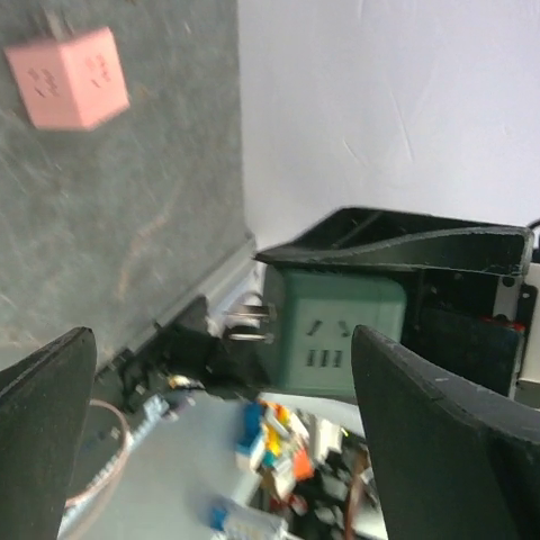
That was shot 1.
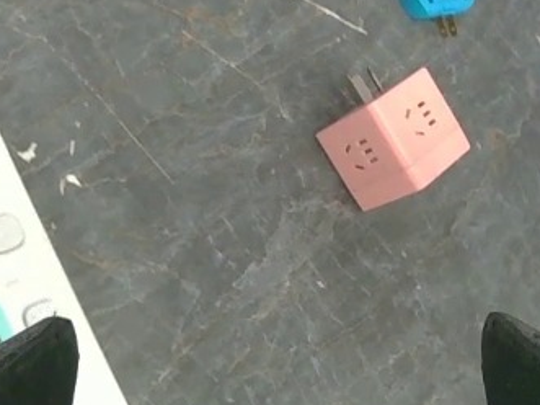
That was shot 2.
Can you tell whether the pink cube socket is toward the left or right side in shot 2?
Right.

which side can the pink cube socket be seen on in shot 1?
Left.

